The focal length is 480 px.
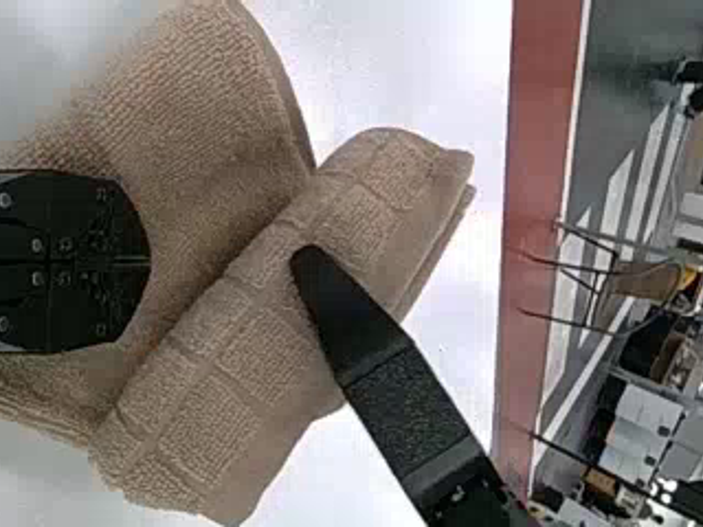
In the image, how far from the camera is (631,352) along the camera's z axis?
7.749m

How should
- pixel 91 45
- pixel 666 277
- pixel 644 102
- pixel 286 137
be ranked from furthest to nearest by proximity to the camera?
1. pixel 644 102
2. pixel 666 277
3. pixel 286 137
4. pixel 91 45

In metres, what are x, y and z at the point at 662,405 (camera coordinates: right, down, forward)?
(4.617, 2.119, 7.513)

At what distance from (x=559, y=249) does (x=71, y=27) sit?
3.872m

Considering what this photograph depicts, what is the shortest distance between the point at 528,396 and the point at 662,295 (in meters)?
1.623

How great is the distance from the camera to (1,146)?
0.166 meters

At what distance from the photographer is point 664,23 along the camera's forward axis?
3.915 m

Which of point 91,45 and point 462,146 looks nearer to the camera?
point 91,45

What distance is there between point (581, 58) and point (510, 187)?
90.4 cm

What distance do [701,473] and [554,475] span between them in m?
2.415

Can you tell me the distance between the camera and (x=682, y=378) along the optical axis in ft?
24.349

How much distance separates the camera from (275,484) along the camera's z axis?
0.364m

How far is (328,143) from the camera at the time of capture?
0.940 feet

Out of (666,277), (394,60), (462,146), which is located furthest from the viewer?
(666,277)

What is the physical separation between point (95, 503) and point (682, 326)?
8815 mm

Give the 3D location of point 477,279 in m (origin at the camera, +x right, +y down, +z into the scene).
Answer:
(0.131, 0.017, 0.514)

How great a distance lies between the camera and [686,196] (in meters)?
6.790

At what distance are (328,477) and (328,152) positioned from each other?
28.9 centimetres

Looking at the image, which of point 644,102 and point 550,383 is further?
point 550,383

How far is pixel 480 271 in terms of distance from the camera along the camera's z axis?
0.510 meters

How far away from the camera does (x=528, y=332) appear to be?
3902mm

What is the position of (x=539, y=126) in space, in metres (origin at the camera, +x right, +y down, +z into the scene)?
(1.039, -0.767, 2.746)

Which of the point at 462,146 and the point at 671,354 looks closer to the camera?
the point at 462,146
